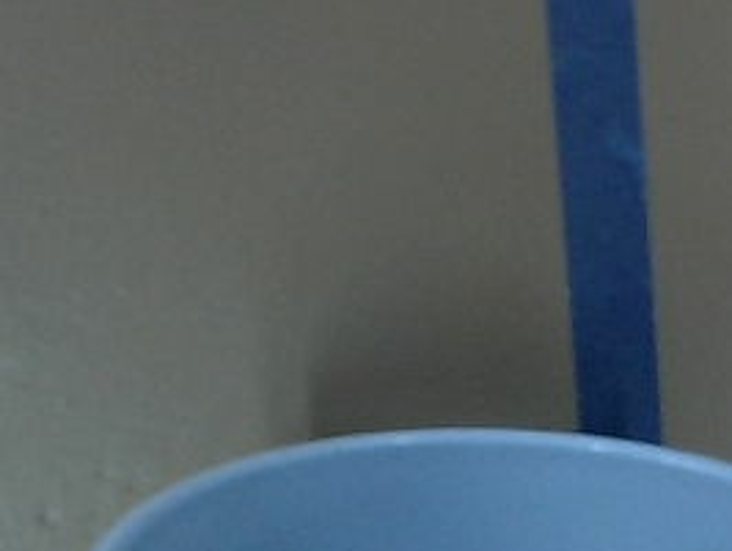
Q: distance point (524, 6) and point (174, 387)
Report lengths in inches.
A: Approximately 2.4 in.
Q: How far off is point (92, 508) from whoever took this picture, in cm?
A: Approximately 15.7 cm.
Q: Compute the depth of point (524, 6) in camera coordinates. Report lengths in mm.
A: Approximately 149 mm.
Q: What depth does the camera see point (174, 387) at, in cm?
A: Approximately 15.5 cm.
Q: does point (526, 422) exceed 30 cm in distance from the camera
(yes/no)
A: No.
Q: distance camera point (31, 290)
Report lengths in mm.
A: Approximately 155 mm.
